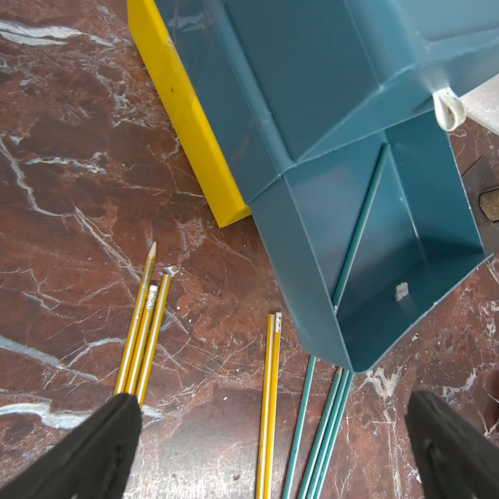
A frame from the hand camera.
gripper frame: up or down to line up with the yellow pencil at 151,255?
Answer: Down.
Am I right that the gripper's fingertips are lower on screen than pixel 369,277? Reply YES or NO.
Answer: YES.
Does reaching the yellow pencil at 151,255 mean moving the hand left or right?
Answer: left
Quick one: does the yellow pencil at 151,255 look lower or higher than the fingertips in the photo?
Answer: Higher.
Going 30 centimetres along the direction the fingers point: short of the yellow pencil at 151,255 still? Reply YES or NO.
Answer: NO.
